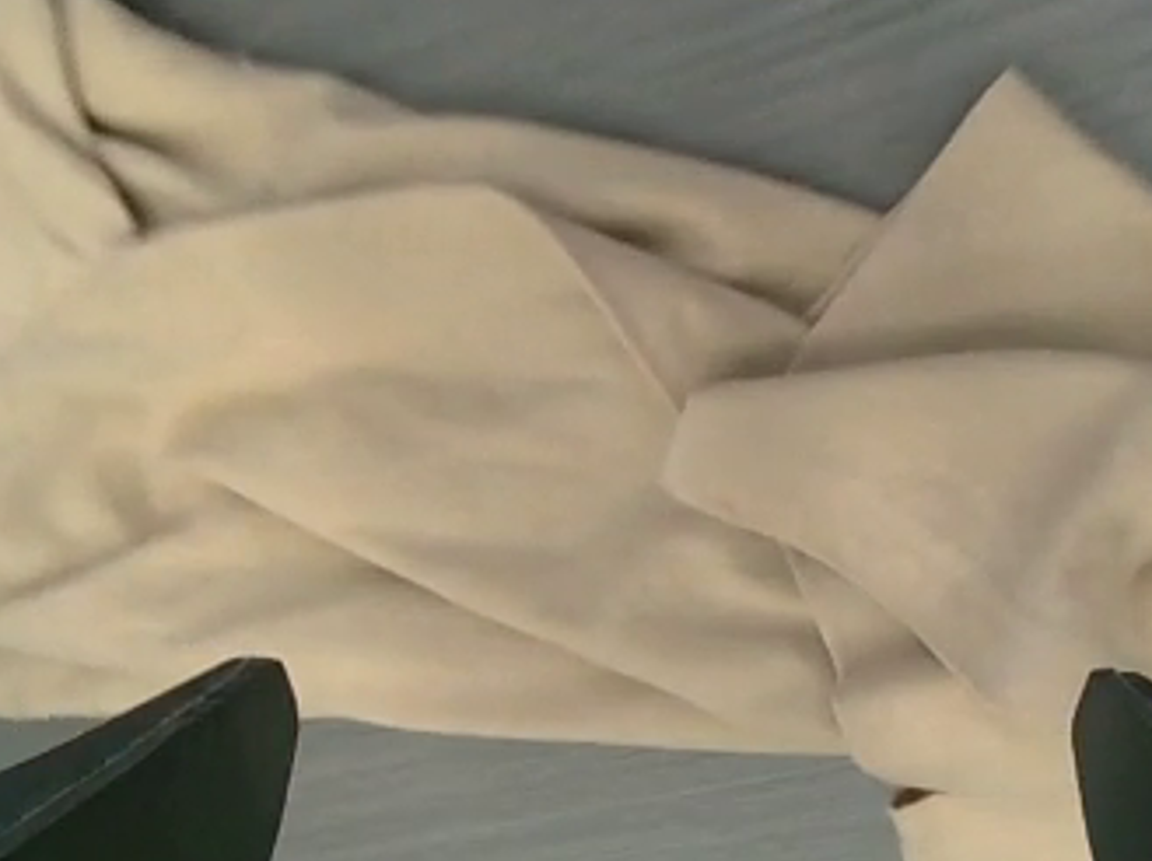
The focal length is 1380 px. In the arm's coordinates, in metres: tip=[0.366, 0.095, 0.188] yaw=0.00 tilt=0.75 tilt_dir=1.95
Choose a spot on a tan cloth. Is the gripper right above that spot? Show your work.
Tan cloth: at (106, 358)
Spot straight below the gripper: (915, 498)
Offset right in the picture ≈ -0.205 m
Offset up in the picture ≈ 0.024 m
Picture right, in the arm's axes = (cos(yaw), sin(yaw)) = (cos(0.00), sin(0.00)) = (1.000, 0.000)
Picture up, in the arm's axes = (-sin(yaw), cos(yaw)) = (0.000, 1.000)
Move = offset right × picture right + offset up × picture up = -0.205 × (1.000, 0.000) + 0.024 × (0.000, 1.000) = (-0.205, 0.024) m
Goal = tip + move = (0.366, 0.095) + (-0.205, 0.024) = (0.161, 0.119) m
Length of the move = √((-0.205)² + 0.024²) = 0.206 m
Lined up (within 0.02 m)? 0.206 ≥ 0.02, so no
